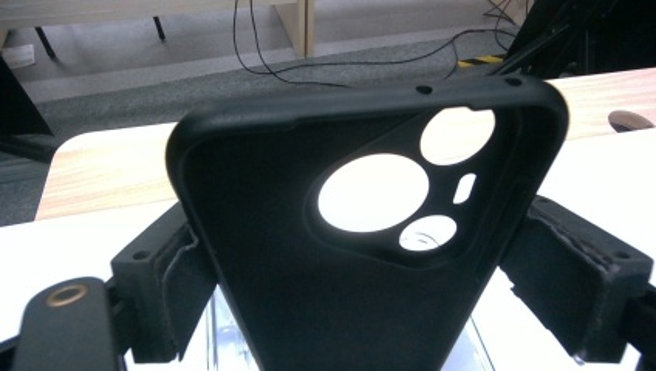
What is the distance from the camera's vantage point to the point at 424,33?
167.0cm

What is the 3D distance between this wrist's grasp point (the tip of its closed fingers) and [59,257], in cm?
20.5

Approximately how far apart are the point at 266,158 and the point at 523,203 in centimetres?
5.7

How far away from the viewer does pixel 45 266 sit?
0.205 m

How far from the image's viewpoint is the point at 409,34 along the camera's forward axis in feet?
5.413

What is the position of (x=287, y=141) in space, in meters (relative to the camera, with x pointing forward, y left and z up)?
(0.062, 0.008, 0.008)

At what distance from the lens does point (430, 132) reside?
307 mm

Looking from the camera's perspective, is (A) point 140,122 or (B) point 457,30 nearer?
(A) point 140,122

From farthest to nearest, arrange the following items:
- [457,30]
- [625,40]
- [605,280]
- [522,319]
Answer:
[457,30] > [625,40] > [522,319] > [605,280]

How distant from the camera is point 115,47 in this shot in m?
1.463

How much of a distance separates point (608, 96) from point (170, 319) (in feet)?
1.565

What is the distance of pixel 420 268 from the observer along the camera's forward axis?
87 mm

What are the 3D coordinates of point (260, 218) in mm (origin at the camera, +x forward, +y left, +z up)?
(72, 15, -7)

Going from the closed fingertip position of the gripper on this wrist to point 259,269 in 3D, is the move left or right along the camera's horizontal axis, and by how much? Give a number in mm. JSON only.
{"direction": "left", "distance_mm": 26}

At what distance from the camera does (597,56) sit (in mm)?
1211

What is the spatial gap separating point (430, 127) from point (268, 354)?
10.30 inches

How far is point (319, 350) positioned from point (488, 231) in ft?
0.207

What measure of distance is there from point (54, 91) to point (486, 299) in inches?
64.82

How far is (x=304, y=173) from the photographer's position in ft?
0.220

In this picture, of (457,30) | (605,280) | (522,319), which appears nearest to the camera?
(605,280)

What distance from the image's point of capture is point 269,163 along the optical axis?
0.212ft

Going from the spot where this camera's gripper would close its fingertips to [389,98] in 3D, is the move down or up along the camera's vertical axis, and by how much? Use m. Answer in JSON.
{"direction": "up", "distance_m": 0.023}

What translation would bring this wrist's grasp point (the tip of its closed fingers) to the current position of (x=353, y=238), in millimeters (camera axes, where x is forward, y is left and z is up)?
(-33, 4, -5)

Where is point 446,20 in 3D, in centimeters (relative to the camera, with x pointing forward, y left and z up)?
(174.5, -61.4, 86.1)

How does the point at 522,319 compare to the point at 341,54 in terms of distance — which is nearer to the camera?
the point at 522,319

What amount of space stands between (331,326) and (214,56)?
1.579 m

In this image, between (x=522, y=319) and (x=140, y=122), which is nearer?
(x=522, y=319)
